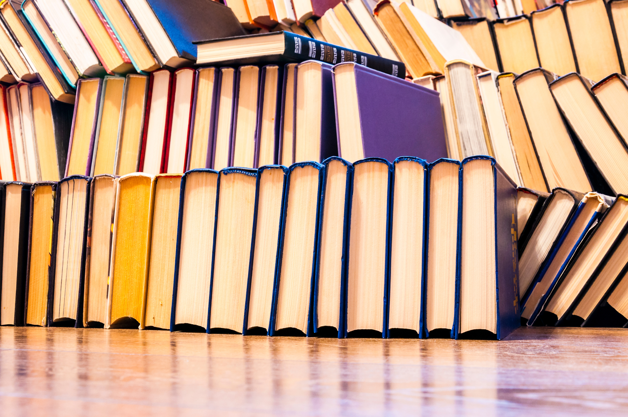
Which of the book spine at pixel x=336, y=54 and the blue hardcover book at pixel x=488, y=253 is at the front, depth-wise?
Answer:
That would be the blue hardcover book.
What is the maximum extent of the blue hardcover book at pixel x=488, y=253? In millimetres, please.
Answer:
About 175mm, I think.
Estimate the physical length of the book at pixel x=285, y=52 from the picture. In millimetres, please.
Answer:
255mm.
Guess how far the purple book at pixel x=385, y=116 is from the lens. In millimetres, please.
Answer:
Looks like 1042mm.
